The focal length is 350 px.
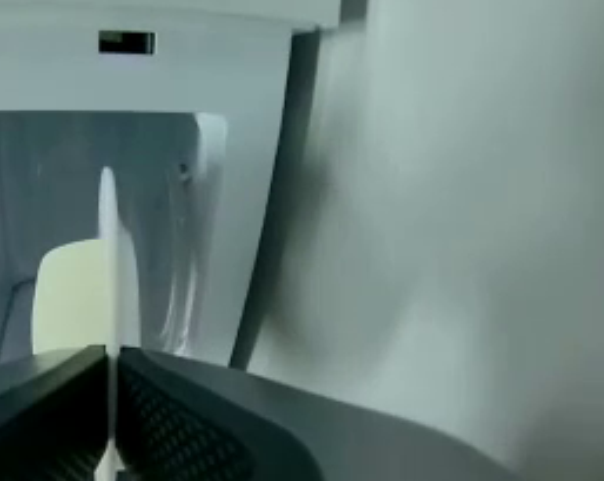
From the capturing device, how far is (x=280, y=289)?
237 mm

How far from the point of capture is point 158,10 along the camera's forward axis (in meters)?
0.108

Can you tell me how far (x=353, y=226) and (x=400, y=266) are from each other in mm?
32

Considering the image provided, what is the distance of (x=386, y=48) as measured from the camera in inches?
5.91

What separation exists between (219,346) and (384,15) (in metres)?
0.217

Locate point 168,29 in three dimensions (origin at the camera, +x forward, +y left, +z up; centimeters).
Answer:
(12.4, 4.9, 8.8)

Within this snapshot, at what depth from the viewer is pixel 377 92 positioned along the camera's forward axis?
15.9 centimetres

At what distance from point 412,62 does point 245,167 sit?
9.2 centimetres

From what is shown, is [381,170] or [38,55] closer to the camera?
[38,55]

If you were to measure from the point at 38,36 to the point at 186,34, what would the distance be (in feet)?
0.210

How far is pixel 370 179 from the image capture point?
0.556 ft

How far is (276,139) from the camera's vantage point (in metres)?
0.184

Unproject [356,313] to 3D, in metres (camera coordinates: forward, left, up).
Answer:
(0.182, -0.026, -0.034)

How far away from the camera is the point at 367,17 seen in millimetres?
154

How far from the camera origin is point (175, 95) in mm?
142

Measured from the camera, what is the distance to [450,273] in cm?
14.1

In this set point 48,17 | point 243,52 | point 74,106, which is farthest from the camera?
point 243,52

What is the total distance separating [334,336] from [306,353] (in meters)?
0.028

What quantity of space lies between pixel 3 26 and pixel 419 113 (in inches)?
6.68

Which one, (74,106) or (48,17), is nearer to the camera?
(48,17)

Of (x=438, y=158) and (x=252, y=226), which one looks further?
(x=252, y=226)

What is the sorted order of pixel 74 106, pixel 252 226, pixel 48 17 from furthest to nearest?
pixel 252 226, pixel 74 106, pixel 48 17

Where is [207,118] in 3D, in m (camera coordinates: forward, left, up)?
(0.179, 0.046, 0.065)
